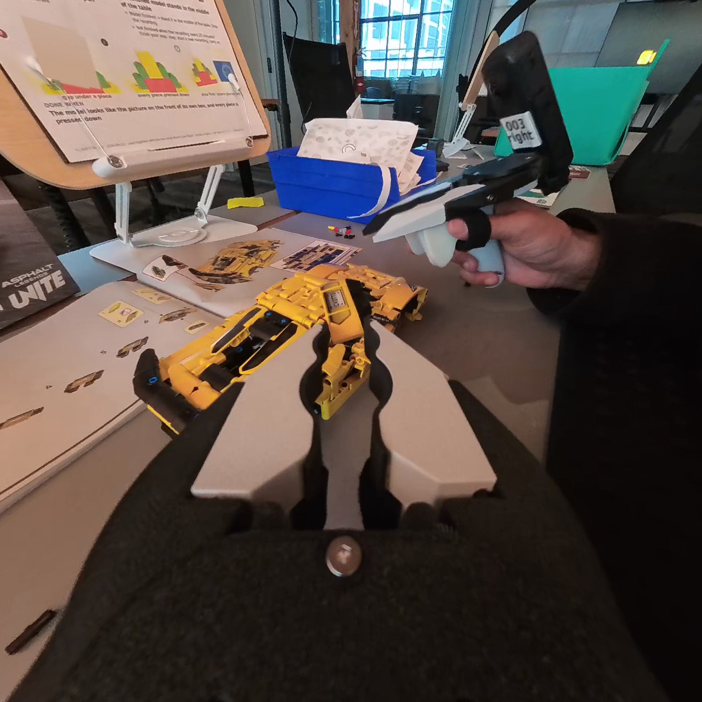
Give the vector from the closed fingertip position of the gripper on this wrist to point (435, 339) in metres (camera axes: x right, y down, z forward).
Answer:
(0.088, 0.002, 0.156)

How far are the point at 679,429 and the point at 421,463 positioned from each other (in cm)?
25.1

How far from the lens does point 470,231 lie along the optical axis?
0.848 ft

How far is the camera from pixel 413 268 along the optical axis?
0.432 m

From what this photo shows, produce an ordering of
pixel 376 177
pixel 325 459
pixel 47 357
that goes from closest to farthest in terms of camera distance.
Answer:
pixel 325 459
pixel 47 357
pixel 376 177

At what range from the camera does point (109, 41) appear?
319 mm

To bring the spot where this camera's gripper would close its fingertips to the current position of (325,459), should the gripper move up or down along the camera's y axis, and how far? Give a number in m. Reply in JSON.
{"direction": "down", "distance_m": 0.091}

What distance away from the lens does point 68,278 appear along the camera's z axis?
13.81 inches

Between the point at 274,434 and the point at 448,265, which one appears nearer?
the point at 274,434

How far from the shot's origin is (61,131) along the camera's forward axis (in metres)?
0.292

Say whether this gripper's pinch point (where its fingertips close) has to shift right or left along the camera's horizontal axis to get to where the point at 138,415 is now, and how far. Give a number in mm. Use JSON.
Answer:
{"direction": "left", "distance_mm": 168}

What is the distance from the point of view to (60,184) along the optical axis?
296 mm

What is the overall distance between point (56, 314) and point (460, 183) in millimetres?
441

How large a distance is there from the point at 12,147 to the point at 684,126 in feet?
5.126

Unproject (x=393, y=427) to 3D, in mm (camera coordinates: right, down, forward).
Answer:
(11, 20, 78)

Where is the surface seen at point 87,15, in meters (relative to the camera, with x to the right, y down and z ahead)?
(-0.273, -0.347, 0.305)

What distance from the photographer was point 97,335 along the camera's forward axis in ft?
0.956

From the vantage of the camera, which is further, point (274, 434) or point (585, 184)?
point (585, 184)

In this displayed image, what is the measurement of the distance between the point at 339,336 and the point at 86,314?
326 mm

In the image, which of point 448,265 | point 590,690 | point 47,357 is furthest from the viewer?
point 448,265

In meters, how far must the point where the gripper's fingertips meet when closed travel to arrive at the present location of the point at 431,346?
0.168

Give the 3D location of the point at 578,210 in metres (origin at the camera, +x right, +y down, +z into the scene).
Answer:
(0.222, -0.137, 0.286)

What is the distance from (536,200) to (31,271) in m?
0.908

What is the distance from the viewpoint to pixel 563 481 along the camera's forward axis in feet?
0.596

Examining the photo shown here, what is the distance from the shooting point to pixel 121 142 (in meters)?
0.328

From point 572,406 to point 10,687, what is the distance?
1.136 ft

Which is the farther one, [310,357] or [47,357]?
[47,357]
